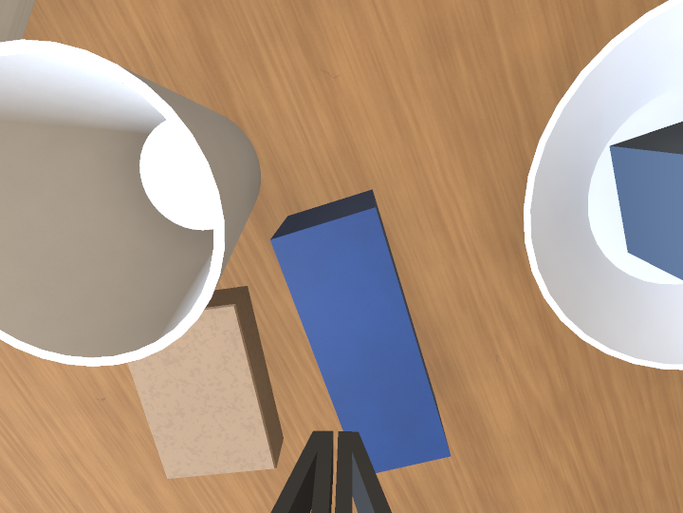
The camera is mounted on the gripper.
range the box at [212, 394] to the block at [361, 330]	9 cm
range the surface at [419, 10] to the cup at [110, 205]	16 cm
range the surface at [201, 208] to the surface at [556, 398]	22 cm
range the surface at [561, 264] to the surface at [278, 451]	18 cm
range the surface at [382, 376] to the surface at [488, 85]	14 cm
viewer distance to the box at [212, 394]	23 cm
the block at [361, 330] depth (from camera)	19 cm
the surface at [561, 264] depth estimate	21 cm
